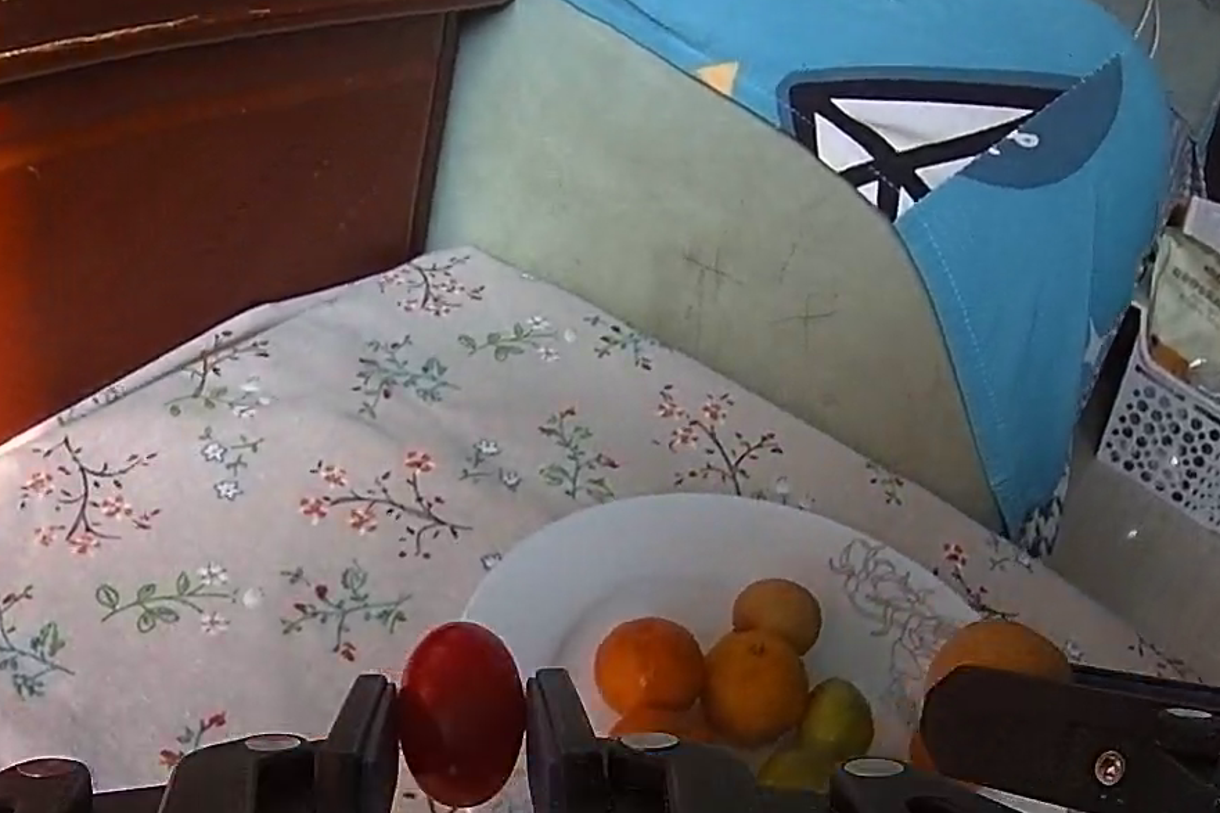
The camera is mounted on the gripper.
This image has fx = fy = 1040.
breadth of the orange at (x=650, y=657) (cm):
3.3
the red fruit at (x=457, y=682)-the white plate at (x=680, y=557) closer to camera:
red fruit
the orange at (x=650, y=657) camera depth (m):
0.291
